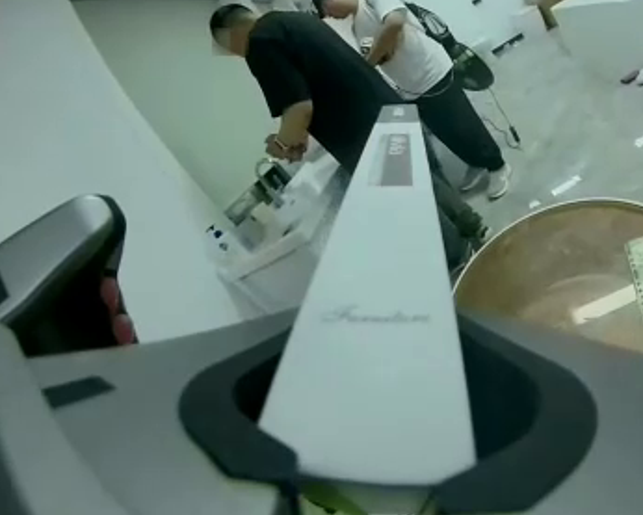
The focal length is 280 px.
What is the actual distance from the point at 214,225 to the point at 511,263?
3.665ft

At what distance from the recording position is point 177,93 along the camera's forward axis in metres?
1.503

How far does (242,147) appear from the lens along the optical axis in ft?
5.850

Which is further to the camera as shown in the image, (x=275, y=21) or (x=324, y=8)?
(x=324, y=8)

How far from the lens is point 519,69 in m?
2.383

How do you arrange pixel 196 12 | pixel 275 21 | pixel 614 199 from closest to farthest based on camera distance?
pixel 614 199
pixel 275 21
pixel 196 12

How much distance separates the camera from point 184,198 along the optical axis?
1.223 metres

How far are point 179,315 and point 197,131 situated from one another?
1.084m

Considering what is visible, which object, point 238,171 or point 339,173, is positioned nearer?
point 339,173

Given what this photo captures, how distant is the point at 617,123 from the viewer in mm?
919

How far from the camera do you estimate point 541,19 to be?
2.413 m

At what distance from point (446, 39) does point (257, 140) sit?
1.447 meters

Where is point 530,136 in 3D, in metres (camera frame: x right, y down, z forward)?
(1.499, -0.810, 1.520)

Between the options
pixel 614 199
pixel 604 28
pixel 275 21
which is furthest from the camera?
pixel 604 28

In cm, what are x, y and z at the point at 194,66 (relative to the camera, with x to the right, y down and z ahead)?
(-95.9, -123.2, 163.7)

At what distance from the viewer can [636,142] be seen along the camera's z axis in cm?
78.3

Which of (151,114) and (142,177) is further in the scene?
(151,114)

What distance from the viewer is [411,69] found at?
1.223 m

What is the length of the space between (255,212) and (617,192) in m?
1.717

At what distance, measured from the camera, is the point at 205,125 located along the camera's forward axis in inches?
63.54

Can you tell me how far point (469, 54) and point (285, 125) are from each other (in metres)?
1.286

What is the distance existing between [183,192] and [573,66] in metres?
3.328

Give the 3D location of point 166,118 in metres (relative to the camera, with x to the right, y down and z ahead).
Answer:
(-0.914, -0.714, 1.421)
